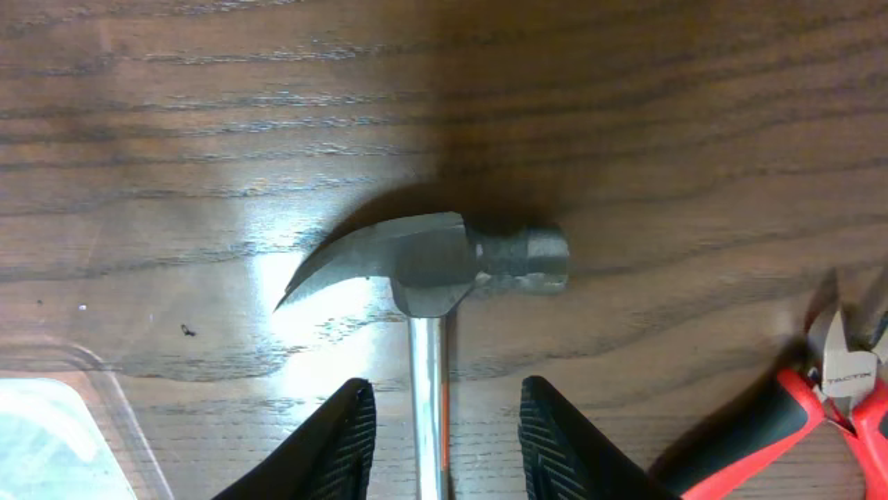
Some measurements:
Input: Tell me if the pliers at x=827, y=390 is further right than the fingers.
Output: Yes.
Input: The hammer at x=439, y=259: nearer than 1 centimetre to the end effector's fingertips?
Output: No.
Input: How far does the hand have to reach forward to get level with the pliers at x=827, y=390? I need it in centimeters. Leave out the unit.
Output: 2
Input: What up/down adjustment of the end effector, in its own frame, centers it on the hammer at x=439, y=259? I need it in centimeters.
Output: up 3
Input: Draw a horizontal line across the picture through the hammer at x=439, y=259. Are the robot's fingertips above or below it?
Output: Below.
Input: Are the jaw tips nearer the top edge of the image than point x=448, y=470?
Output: Yes.
